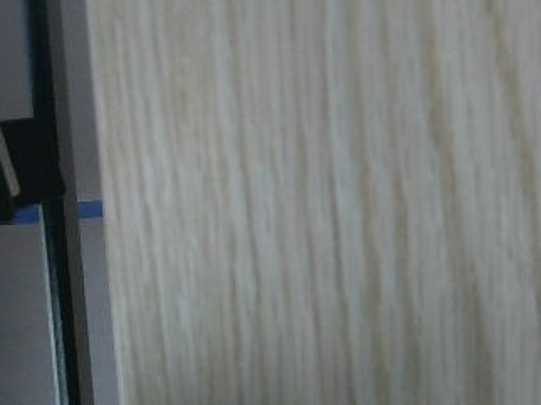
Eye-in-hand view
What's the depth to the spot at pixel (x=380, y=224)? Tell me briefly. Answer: From the viewpoint of this photo, the spot at pixel (x=380, y=224) is 14.8cm away.
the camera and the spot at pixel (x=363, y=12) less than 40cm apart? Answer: yes
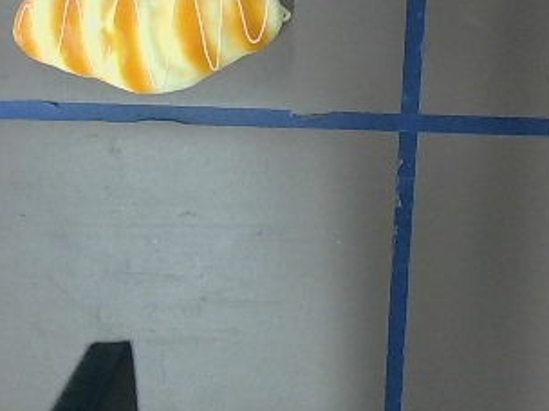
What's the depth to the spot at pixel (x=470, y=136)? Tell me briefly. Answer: From the viewpoint of this photo, the spot at pixel (x=470, y=136) is 44.6cm away.
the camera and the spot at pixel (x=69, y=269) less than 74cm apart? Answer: yes
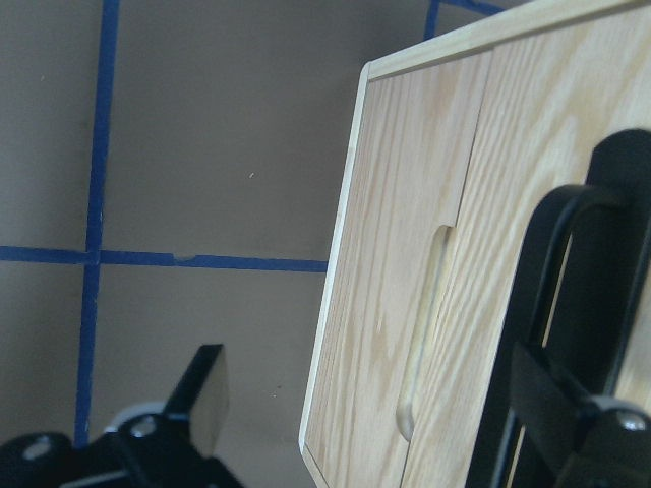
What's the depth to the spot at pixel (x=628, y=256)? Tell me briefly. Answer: From the viewpoint of this photo, the spot at pixel (x=628, y=256) is 14.8cm away.
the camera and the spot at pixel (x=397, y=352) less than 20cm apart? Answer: no
